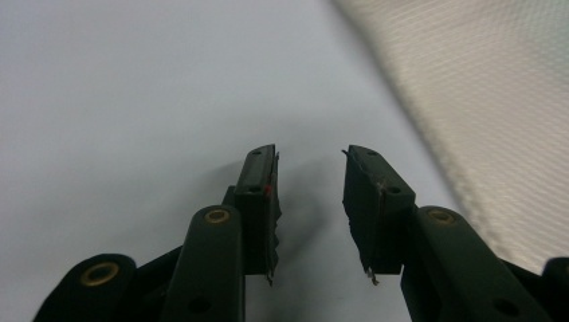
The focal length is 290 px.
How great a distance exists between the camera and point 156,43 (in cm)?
15.4

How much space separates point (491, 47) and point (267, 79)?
117 millimetres

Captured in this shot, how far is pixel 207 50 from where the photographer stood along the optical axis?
15.4 cm

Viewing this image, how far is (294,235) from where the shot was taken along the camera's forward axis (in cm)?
11.9

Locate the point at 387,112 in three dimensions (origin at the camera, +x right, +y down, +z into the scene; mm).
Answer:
(51, -24, 144)

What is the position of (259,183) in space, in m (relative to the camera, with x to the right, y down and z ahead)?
(-0.007, 0.006, 0.078)

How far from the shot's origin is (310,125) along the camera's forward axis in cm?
13.9

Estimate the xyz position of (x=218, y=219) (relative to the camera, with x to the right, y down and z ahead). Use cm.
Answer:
(-1.6, 1.4, 7.0)

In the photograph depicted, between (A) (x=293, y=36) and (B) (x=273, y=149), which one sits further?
(A) (x=293, y=36)

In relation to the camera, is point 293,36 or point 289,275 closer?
point 289,275

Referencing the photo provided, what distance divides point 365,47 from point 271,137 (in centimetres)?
7.6

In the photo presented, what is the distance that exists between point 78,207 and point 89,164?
0.75 inches

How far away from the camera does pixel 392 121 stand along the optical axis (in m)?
0.142

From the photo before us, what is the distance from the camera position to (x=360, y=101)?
0.146 m

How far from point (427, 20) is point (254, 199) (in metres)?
0.138

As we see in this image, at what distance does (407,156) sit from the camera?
13.5 cm

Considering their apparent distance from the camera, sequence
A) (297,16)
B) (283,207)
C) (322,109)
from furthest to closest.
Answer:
(297,16), (322,109), (283,207)

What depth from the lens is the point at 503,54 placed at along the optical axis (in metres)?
0.149

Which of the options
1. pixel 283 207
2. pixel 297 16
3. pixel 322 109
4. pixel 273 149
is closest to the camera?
pixel 273 149

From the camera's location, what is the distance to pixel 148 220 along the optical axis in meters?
0.118

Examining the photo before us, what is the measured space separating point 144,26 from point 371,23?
122 millimetres

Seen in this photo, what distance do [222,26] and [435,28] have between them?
0.113 m

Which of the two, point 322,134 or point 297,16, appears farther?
point 297,16
